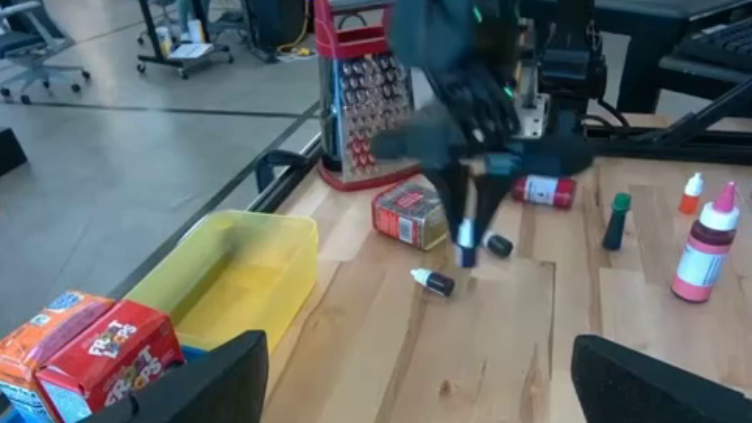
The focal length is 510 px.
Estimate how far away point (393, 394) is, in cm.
38.2
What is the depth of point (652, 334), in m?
0.402
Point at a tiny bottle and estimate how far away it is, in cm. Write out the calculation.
Location: (712, 230)
Edges: (688, 300), (731, 181)
Apparent size = sqrt((731 - 688)^2 + (300 - 181)^2) = 127 px
Actual size ≈ 10.2 cm
Distance from the camera = focal length * actual size / apparent size = 510 * 10.2 / 127 = 41.0 cm
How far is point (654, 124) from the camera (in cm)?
64.0
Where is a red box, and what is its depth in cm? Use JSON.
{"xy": [119, 355], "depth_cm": 30.6}
